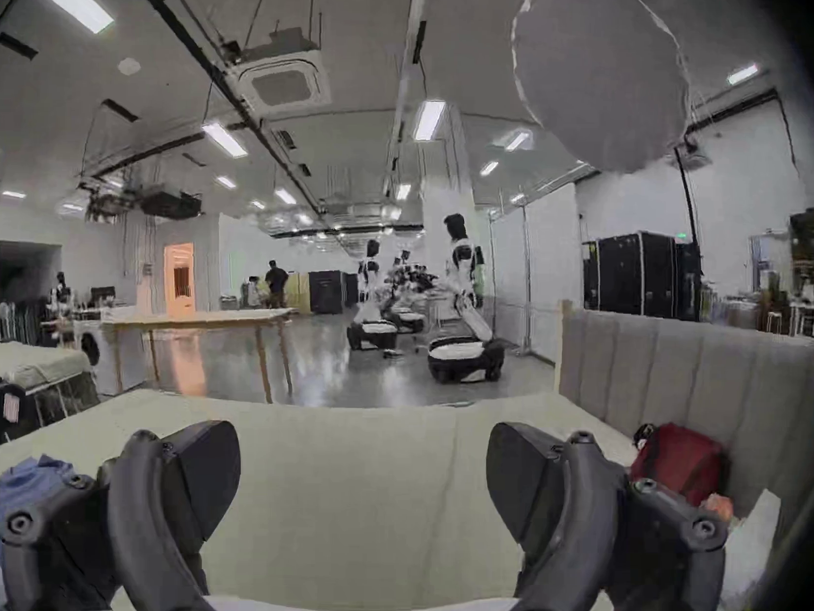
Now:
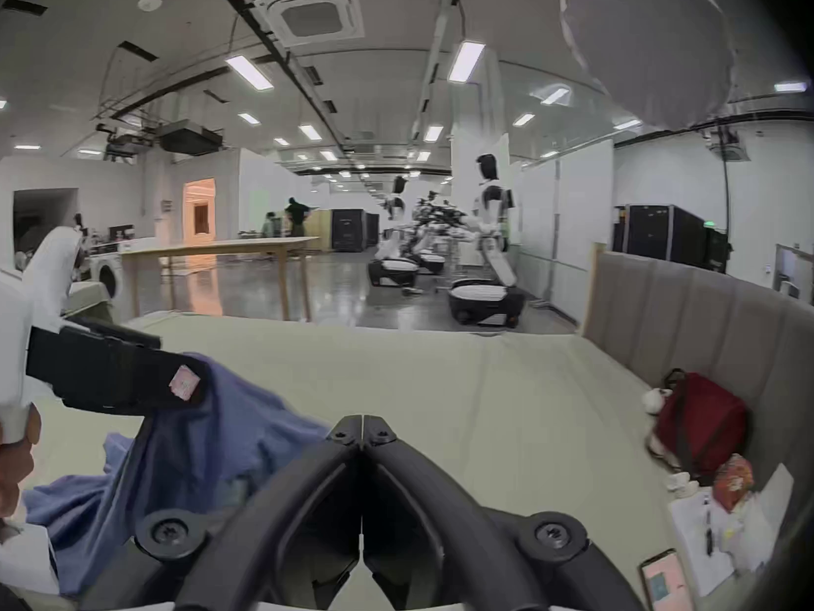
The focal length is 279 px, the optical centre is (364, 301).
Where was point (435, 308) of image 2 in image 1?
[416, 368]
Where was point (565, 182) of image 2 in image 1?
[532, 230]
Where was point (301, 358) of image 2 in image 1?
[280, 448]
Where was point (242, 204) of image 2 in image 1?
[221, 268]
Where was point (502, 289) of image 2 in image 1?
[480, 345]
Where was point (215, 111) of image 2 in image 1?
[194, 174]
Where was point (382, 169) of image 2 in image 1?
[357, 228]
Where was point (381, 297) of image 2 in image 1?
[362, 361]
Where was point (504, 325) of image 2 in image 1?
[486, 380]
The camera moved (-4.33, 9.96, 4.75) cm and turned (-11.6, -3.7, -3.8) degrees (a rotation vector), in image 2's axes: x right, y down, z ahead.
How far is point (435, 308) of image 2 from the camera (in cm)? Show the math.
Same point in image 1: (416, 368)
Lens distortion: small
Corrected for the turn = (416, 368) rotated by (11.6, 3.7, 3.8) degrees = (431, 315)
Disparity in y = 315 - 308 = 7 px, too small to triangulate
Depth ~ 293.9 cm
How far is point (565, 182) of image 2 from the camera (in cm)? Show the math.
Same point in image 1: (532, 230)
Lens distortion: too large to triangulate
Depth ~ 237.6 cm
